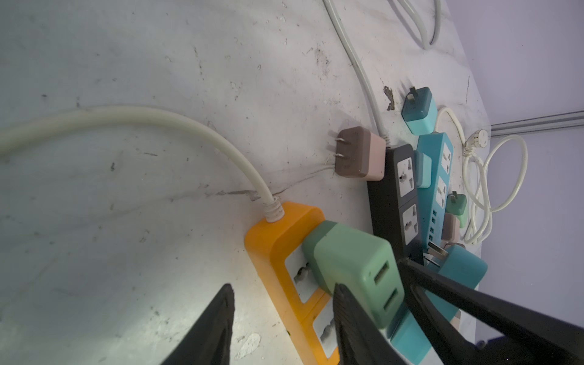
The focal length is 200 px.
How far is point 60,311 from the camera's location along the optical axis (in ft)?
0.290

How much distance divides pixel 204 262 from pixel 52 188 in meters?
0.076

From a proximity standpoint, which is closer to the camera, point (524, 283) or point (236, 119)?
point (236, 119)

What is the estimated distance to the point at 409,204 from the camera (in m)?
0.221

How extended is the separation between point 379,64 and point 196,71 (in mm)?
214

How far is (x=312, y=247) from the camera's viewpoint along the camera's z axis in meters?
0.120

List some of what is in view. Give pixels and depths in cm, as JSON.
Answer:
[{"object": "orange power strip", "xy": [274, 233], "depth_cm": 12.4}, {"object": "green two-port USB plug", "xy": [347, 262], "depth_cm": 9.8}]

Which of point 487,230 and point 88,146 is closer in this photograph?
point 88,146

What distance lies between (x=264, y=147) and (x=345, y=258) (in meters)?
0.088

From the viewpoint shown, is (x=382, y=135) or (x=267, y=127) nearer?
(x=267, y=127)

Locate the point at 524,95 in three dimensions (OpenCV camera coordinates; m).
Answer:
(0.639, -0.210, 0.552)

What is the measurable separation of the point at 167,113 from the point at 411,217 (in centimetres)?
24.2

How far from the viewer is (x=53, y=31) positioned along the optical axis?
8.7cm

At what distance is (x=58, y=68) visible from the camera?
3.47 inches

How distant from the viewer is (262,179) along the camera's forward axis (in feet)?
0.462

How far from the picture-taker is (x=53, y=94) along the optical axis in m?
0.087

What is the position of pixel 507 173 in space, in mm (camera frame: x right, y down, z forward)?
(672, -16, 624)

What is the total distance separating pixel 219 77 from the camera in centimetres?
13.0
